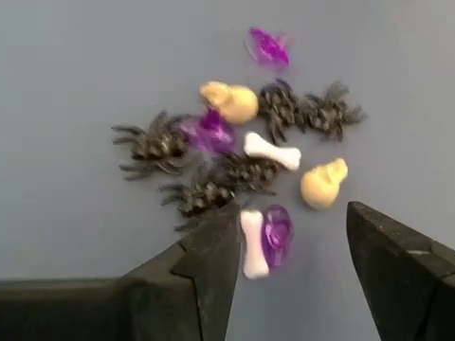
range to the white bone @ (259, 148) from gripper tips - 3.5 centimetres
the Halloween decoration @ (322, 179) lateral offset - 1.3 centimetres to the right
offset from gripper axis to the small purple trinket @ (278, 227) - 0.5 centimetres to the left / 0.9 centimetres down
